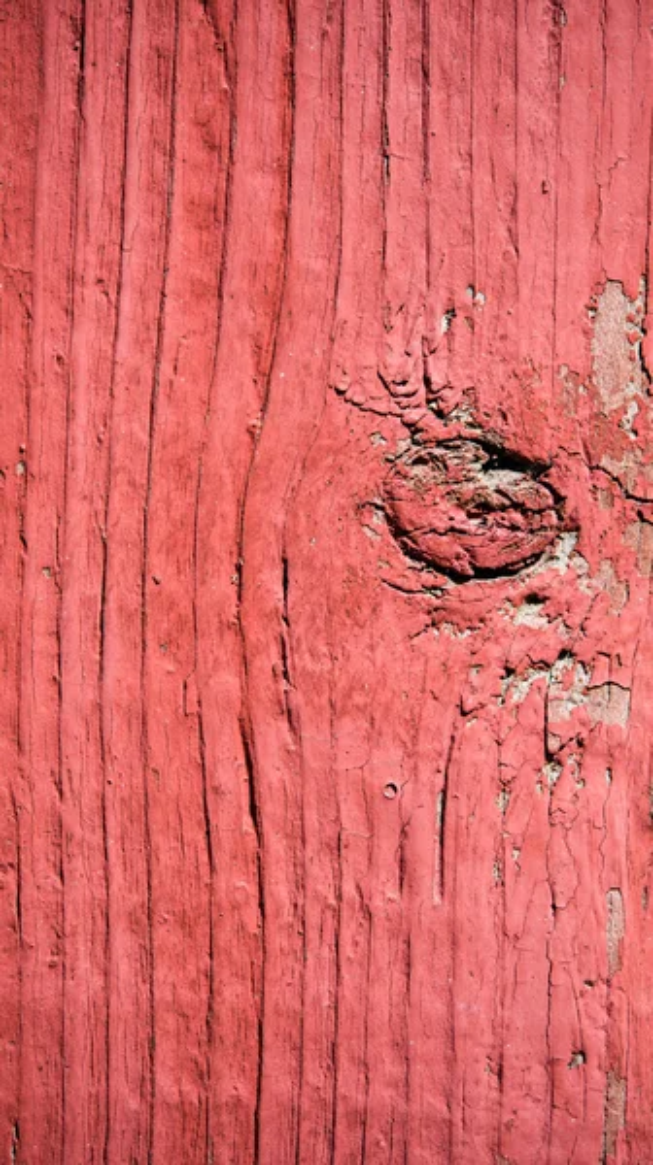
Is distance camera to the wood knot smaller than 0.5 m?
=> yes
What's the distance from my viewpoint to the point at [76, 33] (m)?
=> 0.227
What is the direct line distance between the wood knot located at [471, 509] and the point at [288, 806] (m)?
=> 0.063
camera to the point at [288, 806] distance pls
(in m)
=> 0.227
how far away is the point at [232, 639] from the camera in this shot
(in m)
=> 0.226
